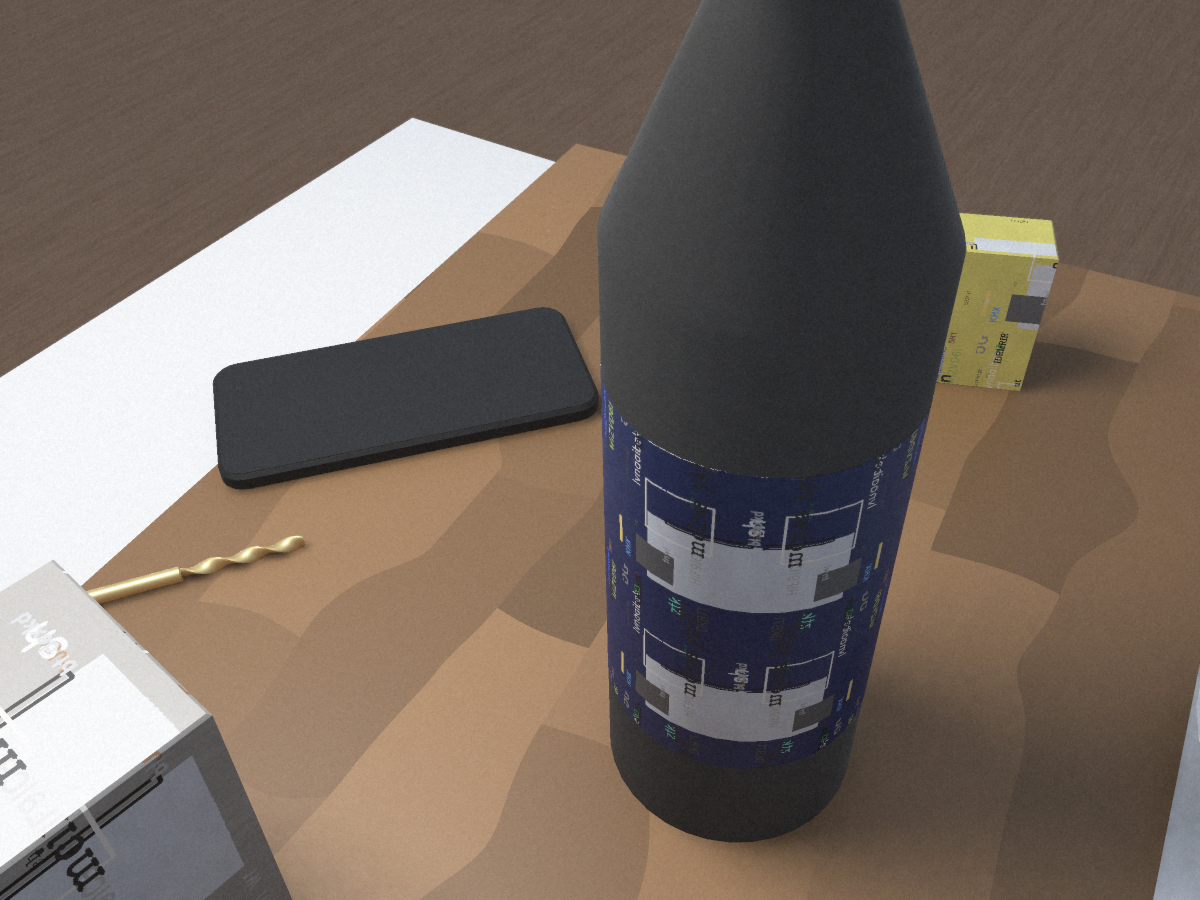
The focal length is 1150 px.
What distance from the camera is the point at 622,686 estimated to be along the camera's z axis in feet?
1.053

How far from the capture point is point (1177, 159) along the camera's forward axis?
210.4cm

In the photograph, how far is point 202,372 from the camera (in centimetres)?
50.7

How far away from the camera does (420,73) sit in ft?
7.975

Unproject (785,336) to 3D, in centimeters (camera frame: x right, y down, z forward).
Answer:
(3.4, -2.1, 21.2)

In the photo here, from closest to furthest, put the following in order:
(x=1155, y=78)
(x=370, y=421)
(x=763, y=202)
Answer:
(x=763, y=202) < (x=370, y=421) < (x=1155, y=78)

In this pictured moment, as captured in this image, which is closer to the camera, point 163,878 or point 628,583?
point 163,878

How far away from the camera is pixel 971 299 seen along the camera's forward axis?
460 mm

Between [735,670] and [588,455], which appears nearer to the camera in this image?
[735,670]

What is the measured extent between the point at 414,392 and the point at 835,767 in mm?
238

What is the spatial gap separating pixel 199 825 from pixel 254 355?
300mm

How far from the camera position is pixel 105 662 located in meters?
0.247

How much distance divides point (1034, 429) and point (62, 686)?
372mm

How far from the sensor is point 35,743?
0.232m

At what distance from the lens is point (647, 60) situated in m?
2.455

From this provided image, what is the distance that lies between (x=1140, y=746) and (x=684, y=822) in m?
0.147

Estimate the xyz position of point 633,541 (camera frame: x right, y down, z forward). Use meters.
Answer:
(0.008, 0.022, 0.273)
